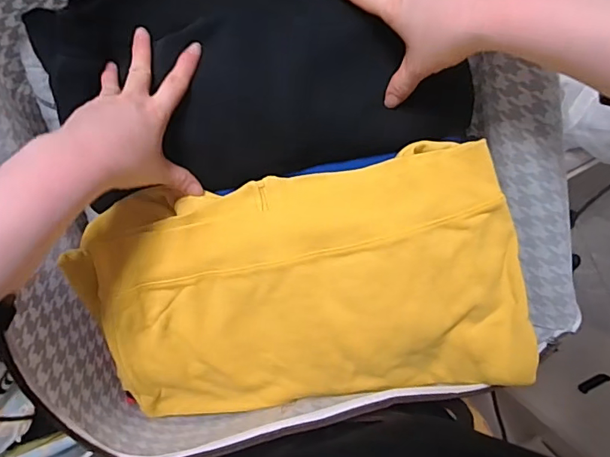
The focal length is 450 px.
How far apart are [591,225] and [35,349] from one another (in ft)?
5.23

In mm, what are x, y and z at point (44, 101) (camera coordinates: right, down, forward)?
(-259, -124, 468)

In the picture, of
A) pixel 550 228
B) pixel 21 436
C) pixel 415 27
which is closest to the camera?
pixel 415 27

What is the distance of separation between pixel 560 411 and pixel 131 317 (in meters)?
1.11

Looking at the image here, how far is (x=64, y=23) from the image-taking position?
42.0 centimetres

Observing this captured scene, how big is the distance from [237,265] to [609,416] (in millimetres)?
1081

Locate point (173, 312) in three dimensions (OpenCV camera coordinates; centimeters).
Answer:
(-12.8, 8.4, 43.9)

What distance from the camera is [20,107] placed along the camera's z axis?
20.11 inches

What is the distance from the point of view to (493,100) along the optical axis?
0.41m

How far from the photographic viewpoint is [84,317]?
0.49 metres

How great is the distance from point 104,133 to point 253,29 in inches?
6.29

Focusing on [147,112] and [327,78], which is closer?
[147,112]

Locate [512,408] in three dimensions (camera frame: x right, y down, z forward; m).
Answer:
(0.546, 0.477, 1.145)

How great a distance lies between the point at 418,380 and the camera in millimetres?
431

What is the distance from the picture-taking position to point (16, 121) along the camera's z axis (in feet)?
1.40

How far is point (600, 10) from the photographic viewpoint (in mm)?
263

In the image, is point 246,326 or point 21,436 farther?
point 21,436

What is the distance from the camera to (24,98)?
20.27 inches

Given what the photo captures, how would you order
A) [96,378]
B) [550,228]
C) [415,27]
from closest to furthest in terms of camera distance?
1. [415,27]
2. [550,228]
3. [96,378]

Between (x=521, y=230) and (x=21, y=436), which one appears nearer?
(x=521, y=230)

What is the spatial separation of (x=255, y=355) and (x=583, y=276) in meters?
1.53

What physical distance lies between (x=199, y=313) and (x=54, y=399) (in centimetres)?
15.1

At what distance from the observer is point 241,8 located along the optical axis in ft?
1.34
